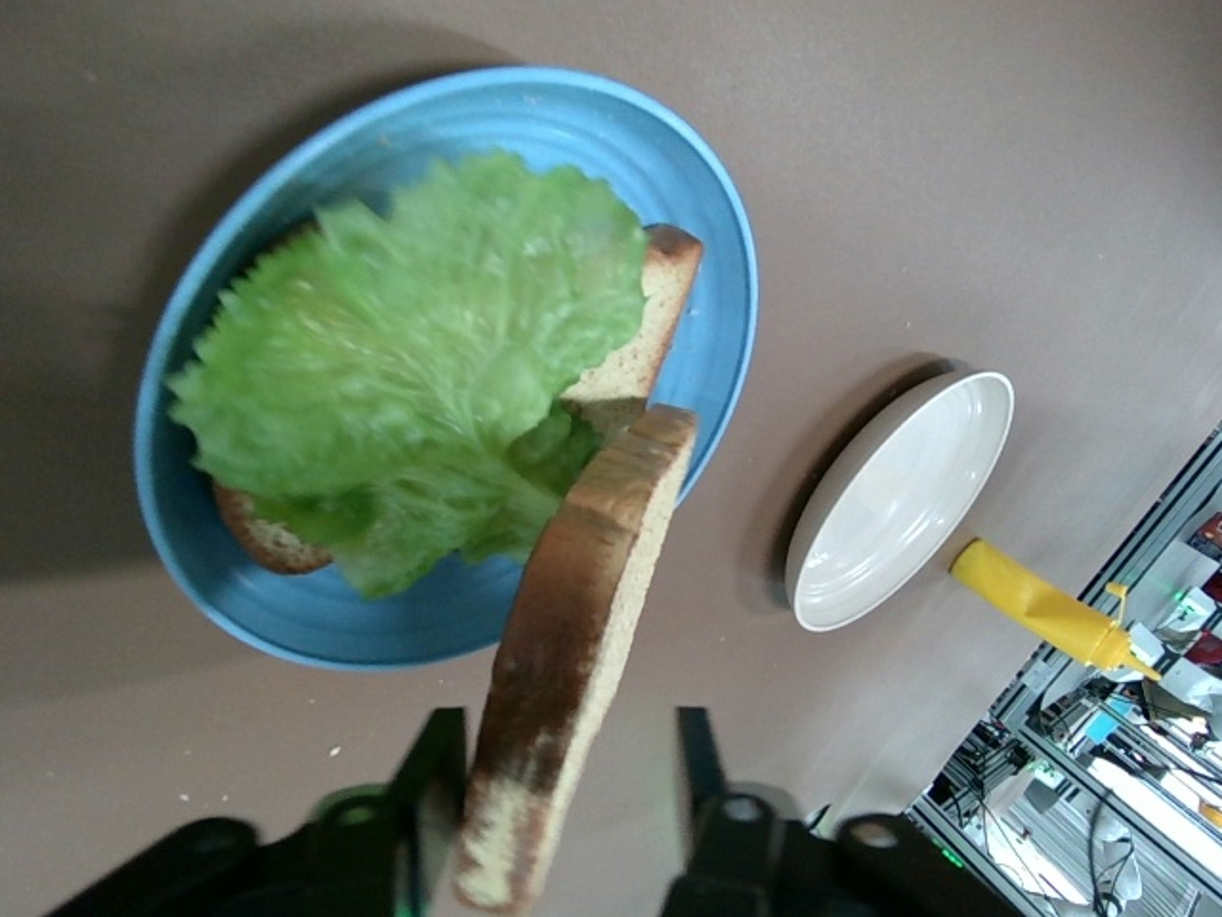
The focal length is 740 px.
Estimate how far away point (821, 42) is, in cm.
25.2
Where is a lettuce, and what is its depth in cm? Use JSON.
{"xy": [371, 383], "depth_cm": 16.9}
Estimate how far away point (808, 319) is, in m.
0.34
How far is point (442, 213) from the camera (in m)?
0.16
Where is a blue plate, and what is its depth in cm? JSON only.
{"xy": [554, 115], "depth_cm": 19.6}
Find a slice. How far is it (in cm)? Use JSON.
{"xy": [566, 640], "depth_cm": 13.1}
